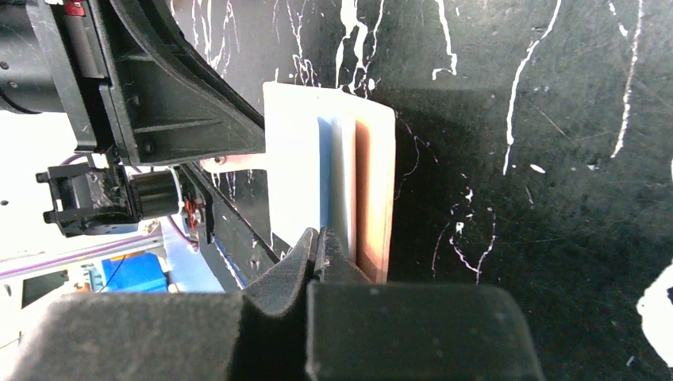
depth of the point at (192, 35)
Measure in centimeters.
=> 34.5 cm.
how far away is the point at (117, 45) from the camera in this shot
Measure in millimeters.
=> 167 mm.
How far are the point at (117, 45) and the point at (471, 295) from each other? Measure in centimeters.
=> 19.9 cm.
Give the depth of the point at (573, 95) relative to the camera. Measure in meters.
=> 0.093 m.
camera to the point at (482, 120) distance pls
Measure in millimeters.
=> 116 mm.
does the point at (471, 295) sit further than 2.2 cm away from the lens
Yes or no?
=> Yes.
